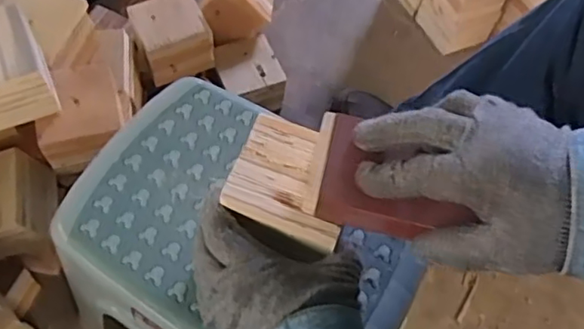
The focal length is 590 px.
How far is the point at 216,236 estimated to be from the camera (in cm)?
42.9

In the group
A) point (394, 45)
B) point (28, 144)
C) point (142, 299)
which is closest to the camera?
point (142, 299)

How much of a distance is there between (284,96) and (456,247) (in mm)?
589

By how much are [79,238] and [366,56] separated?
60.9cm

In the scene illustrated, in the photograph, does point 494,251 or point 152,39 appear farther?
point 152,39

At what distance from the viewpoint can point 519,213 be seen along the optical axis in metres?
0.347

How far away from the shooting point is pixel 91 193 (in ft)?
1.726

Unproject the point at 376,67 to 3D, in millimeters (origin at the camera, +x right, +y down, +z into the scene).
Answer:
(138, -158, 969)

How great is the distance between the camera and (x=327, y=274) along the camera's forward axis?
427 mm

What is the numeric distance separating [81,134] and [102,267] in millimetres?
196

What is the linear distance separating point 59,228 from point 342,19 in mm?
687

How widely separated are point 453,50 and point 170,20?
0.502m

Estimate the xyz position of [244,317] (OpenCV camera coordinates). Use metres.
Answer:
(-0.034, 0.107, 0.418)

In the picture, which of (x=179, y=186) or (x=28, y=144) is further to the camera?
(x=28, y=144)

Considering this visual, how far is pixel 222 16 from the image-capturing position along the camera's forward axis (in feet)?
2.919

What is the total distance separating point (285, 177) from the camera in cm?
44.6

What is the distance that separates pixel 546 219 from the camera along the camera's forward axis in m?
0.342

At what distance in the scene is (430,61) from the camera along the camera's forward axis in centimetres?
100.5

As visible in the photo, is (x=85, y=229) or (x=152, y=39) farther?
(x=152, y=39)

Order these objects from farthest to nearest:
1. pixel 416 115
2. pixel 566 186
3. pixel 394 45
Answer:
1. pixel 394 45
2. pixel 416 115
3. pixel 566 186

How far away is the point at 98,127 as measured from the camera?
0.642 m

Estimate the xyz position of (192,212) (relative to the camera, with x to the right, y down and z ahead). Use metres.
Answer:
(-0.089, 0.043, 0.527)

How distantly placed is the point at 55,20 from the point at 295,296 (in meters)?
0.487
